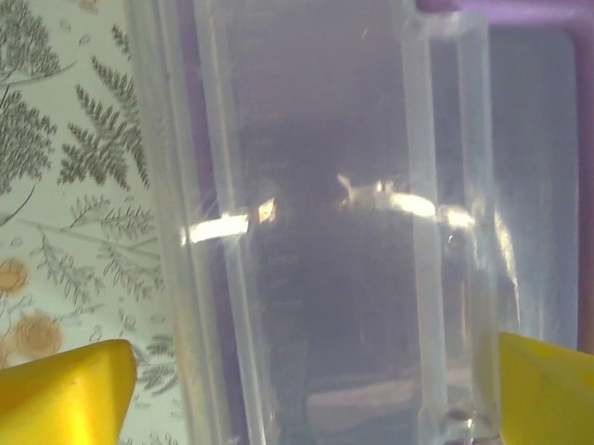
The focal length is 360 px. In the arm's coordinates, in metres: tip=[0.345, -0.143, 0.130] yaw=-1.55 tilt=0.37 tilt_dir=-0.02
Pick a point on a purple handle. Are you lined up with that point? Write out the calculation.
Purple handle: pixel (572, 16)
Spot straight below the gripper: (302, 269)
Gap right in the picture ≈ 0.144 m
Gap up in the picture ≈ 0.133 m
Picture right, in the arm's axes = (cos(yaw), sin(yaw)) = (cos(-1.55), sin(-1.55)) = (0.021, -1.000)
Picture up, in the arm's axes = (-sin(yaw), cos(yaw)) = (1.000, 0.021)
Move = gap right × picture right + gap up × picture up = 0.144 × (0.021, -1.000) + 0.133 × (1.000, 0.021) = (0.136, -0.141) m
Goal = tip + move = (0.345, -0.143) + (0.136, -0.141) = (0.481, -0.284) m
Distance to move = √(0.136² + (-0.141)²) = 0.196 m
Lined up (within 0.02 m)? 0.196 ≥ 0.02, so no
